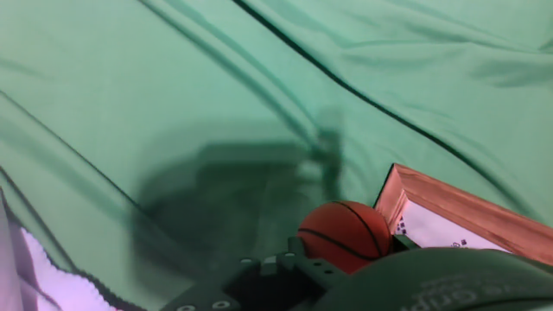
Give me the depth of the spot at pixel (125, 71). (in cm) Roughly is fine. Reply in plain English.
Close to 36 cm.
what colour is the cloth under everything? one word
Green
does the spot at pixel (21, 101) sit further than 20 cm away from the lens
Yes
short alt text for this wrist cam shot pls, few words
Gripper at a small basketball beside a framed panel
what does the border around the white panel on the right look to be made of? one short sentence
It looks like reddish-brown wood.
Say the depth of the backboard at (449, 212). (in cm) Roughly is fine. Reply in plain English.
It's 36 cm away.
